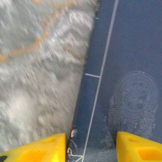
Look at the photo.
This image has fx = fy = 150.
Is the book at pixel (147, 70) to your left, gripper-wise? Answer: no
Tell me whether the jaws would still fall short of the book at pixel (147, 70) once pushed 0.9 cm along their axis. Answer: yes
